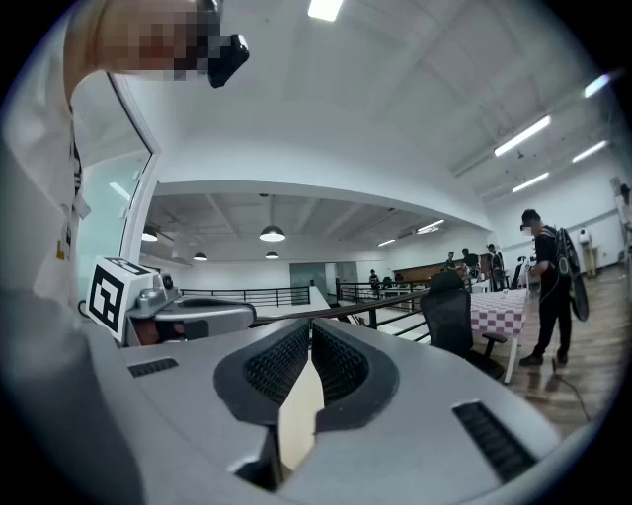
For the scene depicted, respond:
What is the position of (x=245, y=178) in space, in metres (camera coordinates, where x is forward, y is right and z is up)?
(1.254, -0.646, 0.662)

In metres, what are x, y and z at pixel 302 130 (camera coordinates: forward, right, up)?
(1.579, -0.145, 1.474)

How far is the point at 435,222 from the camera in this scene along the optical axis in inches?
183.44

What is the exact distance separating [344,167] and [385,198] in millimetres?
653

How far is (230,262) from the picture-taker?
6345 millimetres

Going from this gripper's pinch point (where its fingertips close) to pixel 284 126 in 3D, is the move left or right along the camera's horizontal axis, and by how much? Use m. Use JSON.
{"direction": "left", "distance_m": 0.353}

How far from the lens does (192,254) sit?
18.994 feet

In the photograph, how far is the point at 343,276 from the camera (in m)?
7.161

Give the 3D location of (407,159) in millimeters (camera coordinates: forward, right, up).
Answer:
(2135, 1625, 1562)

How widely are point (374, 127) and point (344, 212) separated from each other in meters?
3.196

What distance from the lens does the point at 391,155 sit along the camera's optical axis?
6.568 feet

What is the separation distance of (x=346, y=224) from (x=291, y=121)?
15.867ft

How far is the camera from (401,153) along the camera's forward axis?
6.969 feet

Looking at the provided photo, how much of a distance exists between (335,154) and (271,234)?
1858mm

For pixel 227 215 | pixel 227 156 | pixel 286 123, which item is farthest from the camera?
pixel 227 215

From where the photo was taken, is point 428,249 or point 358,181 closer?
point 358,181

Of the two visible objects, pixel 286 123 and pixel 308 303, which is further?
pixel 308 303

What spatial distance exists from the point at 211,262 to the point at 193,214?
2.767m

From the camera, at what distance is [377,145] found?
1.955 metres

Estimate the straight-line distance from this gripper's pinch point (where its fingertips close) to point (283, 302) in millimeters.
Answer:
7383

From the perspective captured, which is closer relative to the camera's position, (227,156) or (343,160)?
(227,156)

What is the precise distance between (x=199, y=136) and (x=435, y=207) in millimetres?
3496

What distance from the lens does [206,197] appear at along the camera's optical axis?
3.339 meters

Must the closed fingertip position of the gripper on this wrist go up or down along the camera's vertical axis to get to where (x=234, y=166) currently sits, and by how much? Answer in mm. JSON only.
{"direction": "up", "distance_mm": 855}

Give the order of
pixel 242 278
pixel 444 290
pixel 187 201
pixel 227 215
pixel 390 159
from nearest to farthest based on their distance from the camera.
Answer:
1. pixel 444 290
2. pixel 390 159
3. pixel 187 201
4. pixel 227 215
5. pixel 242 278

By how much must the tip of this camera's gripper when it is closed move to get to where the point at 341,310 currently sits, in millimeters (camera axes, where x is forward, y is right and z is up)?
(1189, 252, -512)

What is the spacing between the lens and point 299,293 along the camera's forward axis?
7.151 m
